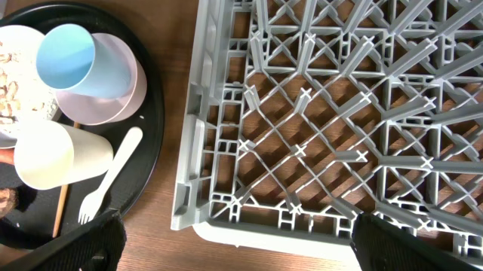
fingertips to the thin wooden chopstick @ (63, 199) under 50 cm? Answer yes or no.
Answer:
Yes
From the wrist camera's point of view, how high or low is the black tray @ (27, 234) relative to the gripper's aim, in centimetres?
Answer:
Down 21.0 cm
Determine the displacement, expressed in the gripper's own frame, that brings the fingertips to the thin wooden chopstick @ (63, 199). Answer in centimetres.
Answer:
Left 25.6 cm; down 15.8 cm; forward 20.7 cm
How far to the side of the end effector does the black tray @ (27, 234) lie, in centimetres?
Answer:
Left 31.2 cm
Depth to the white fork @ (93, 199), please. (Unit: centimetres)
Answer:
34.0 cm
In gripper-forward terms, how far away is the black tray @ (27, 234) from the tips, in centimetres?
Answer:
19.0 cm
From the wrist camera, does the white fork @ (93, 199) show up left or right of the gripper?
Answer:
Left
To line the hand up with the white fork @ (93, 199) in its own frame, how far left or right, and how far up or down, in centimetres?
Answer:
Left 20.6 cm; down 15.3 cm
